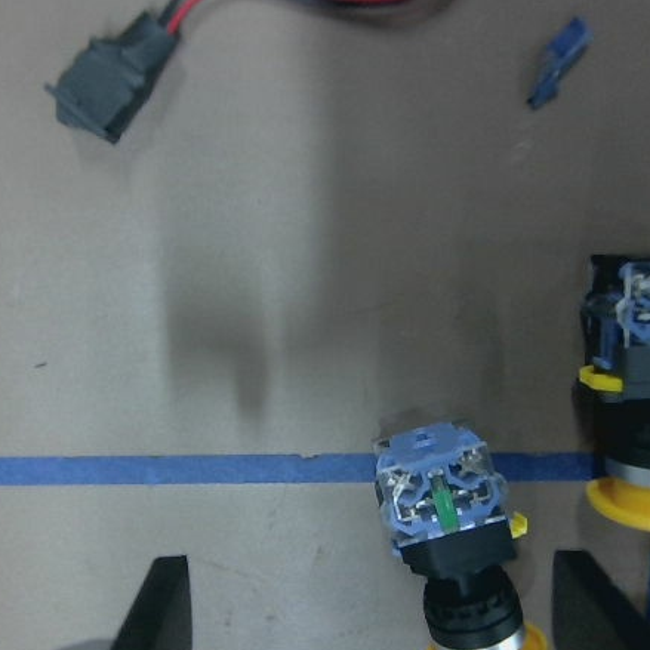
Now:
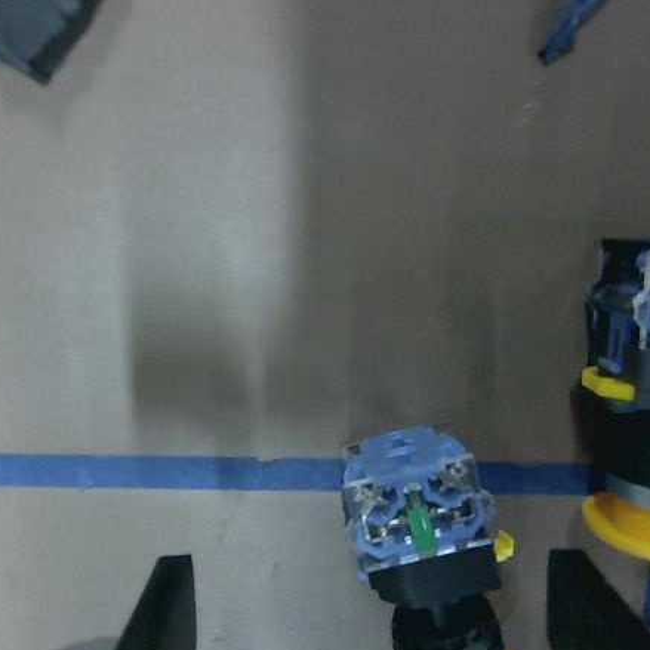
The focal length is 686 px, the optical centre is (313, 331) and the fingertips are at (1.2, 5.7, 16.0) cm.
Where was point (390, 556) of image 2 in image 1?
[419, 533]
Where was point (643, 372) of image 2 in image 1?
[628, 367]
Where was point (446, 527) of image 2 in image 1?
[466, 507]
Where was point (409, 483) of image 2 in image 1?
[432, 469]
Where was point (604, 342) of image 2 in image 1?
[597, 344]
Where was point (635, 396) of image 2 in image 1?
[623, 387]
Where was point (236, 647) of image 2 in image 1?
[286, 624]
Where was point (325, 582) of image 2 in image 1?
[363, 563]
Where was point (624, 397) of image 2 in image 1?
[613, 389]
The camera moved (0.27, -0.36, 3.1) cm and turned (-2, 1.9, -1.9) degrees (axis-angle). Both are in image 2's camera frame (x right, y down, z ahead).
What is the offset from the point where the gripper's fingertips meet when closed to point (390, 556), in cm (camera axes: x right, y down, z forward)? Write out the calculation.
Match in image 1: (419, 533)
Lens distortion: small
Without the rotation = (419, 533) rotated by (2, -1.9, 1.9) degrees = (389, 509)
Parallax in y = 509 - 556 = -47 px
Pixels from centre = 509 - 331 = 178 px
Depth = (focal length * move down - pixels from centre * move ahead) / parallax = (686 * (-0.36) - 178 * 3.1) / (-47) = (-246.96 - 551.8) / (-47) = -798.76 / (-47) = 17.0 cm
Right of the camera = (x - centre x) * depth / focal length = (390 - 313) * 17.0 / 686 = 1.9 cm
Down from the camera = (y - centre y) * depth / focal length = (556 - 331) * 17.0 / 686 = 5.6 cm
From the fingertips = (right, down, depth) - fingertips = (1.9, 5.6, 17.0) - (1.2, 5.7, 16.0) = (0.7, -0.1, 1.0) cm
Between the fingers? maybe
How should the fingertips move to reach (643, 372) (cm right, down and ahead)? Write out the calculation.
Match in image 1: (628, 367)
Lens distortion: small
Without the rotation = (628, 367) rotated by (2, -1.9, 1.9) degrees = (599, 353)
Parallax in x = 599 - 643 = -44 px
Pixels from centre = 599 - 313 = 286 px
Depth = (focal length * move right - pixels from centre * move ahead) / parallax = (686 * 0.27 - 286 * 3.1) / (-44) = (185.22 - 886.6) / (-44) = -701.38 / (-44) = 15.9 cm
Right of the camera = (x - centre x) * depth / focal length = (643 - 313) * 15.9 / 686 = 7.6 cm
Down from the camera = (y - centre y) * depth / focal length = (372 - 331) * 15.9 / 686 = 1.0 cm
From the fingertips = (right, down, depth) - fingertips = (7.6, 1.0, 15.9) - (1.2, 5.7, 16.0) = (6.4, -4.7, -0.1) cm
Between the fingers? no
